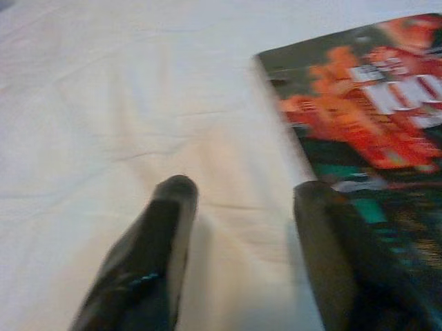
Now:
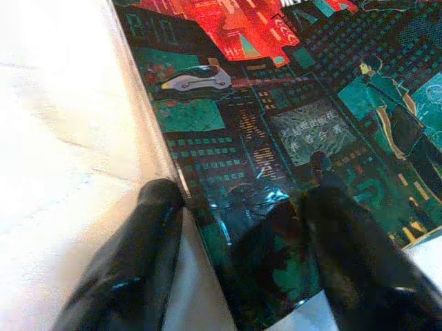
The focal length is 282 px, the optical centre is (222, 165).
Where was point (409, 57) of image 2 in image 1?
out of view
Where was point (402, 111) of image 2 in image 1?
out of view
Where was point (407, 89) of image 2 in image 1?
out of view
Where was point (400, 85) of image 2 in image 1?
out of view
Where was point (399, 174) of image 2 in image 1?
out of view
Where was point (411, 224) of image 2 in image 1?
out of view
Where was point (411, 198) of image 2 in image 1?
out of view
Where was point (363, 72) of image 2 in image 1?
out of view
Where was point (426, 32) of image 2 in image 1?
out of view
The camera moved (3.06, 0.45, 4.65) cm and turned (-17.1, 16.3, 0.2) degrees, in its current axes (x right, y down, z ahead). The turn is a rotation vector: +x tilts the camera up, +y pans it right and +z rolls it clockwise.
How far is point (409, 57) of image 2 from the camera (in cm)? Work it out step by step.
Match in image 1: out of view, so can't triangulate
Depth ≈ 13.4 cm
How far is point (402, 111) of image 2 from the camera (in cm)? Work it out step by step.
Match in image 1: out of view, so can't triangulate
Depth ≈ 12.5 cm
